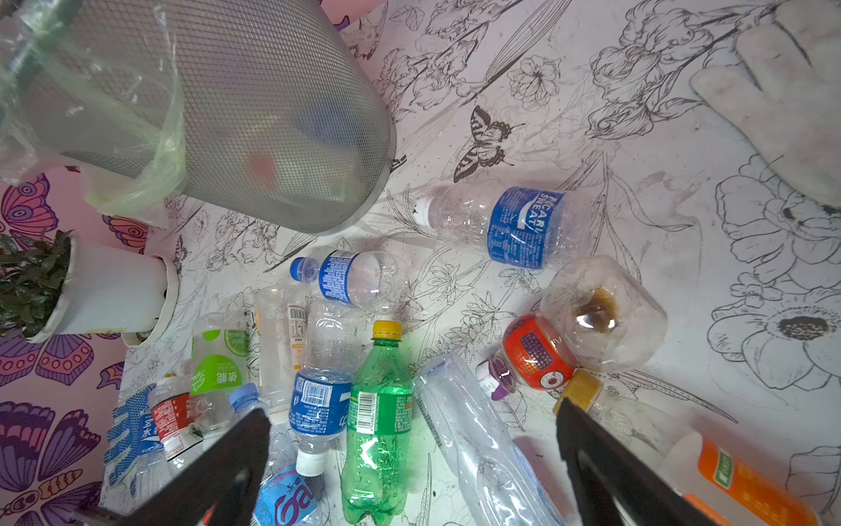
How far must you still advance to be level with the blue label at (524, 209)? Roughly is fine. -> ~17 cm
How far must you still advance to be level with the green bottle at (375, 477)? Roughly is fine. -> ~9 cm
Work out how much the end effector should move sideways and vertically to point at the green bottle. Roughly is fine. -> left by 3 cm, then down by 18 cm
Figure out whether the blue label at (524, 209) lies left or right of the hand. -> right
